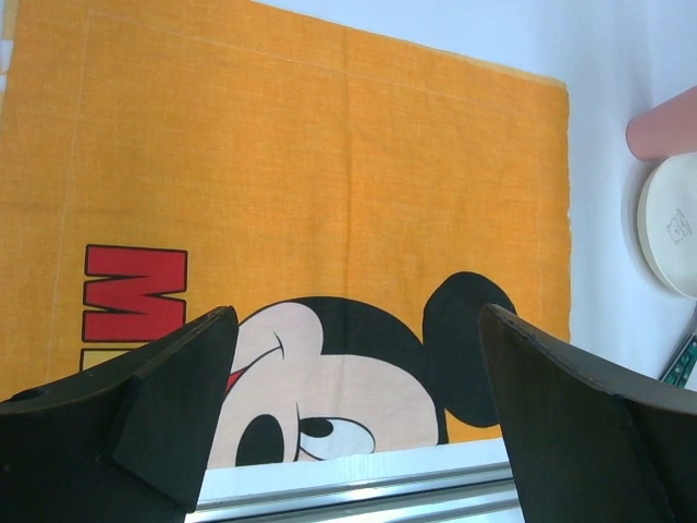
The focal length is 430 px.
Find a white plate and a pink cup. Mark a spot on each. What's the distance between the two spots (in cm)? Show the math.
White plate: at (667, 217), depth ≈ 57.4 cm
Pink cup: at (661, 133), depth ≈ 52.1 cm
Gap in the image plane ≈ 10.9 cm
Depth gap = 57.4 - 52.1 = 5.3 cm
Straight-line distance = √(gap in the image plane² + depth gap²) = √(10.9² + 5.3²) = 12.1 cm
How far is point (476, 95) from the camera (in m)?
0.475
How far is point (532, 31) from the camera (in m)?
0.517
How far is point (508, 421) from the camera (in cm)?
12.1
